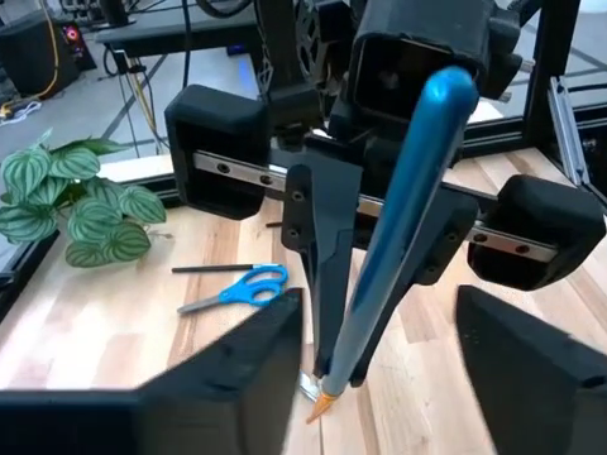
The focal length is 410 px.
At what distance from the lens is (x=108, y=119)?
11.012ft

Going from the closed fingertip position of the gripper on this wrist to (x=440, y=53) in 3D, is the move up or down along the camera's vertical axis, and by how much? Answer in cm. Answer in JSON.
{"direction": "up", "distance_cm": 8.0}

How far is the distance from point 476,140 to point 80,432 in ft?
2.107

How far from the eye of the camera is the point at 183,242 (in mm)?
559

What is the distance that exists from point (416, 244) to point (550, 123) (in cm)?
53.5

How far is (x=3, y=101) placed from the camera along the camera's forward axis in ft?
12.634

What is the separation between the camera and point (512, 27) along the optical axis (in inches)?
5.71

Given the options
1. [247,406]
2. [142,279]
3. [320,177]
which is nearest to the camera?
[247,406]

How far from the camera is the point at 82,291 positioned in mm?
518

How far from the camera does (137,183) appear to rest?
0.667 meters

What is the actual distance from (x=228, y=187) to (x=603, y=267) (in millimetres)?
401

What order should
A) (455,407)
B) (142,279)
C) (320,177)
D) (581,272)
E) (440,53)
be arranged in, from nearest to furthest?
1. (440,53)
2. (320,177)
3. (455,407)
4. (581,272)
5. (142,279)

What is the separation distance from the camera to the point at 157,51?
39.38 inches

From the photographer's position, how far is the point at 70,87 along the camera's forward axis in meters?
4.111

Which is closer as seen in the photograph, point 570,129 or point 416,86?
point 416,86

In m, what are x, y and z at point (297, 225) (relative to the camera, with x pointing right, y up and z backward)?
(-0.002, 0.001, -0.184)

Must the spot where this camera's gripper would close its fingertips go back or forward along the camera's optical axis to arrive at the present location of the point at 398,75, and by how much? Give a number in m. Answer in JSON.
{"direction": "forward", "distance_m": 0.044}

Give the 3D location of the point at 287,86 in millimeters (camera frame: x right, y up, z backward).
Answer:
(-18, 174, -511)

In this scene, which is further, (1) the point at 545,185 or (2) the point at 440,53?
(1) the point at 545,185

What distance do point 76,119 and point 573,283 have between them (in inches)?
150.52

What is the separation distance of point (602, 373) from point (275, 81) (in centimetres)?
49.8

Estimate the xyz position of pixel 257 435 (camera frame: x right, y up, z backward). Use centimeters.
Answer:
(-0.7, -3.4, -6.7)

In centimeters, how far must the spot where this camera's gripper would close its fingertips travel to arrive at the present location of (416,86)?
9.0

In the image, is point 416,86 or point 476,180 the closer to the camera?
point 416,86

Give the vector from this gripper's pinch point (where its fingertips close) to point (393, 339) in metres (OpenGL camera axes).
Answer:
(0.065, -0.086, -0.274)

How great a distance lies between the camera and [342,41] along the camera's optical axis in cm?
25.2

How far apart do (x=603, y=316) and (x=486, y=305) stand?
366 millimetres
